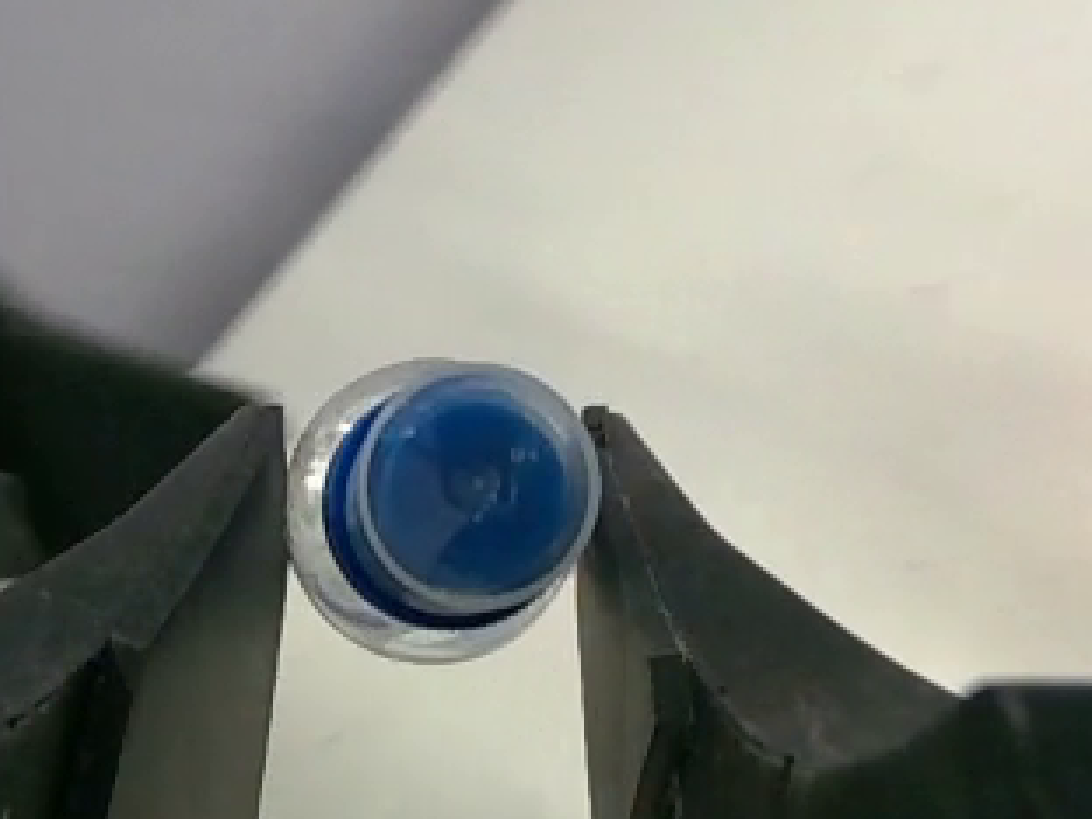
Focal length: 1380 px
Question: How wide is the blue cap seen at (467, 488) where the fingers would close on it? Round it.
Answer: About 0.03 m, judging by the image.

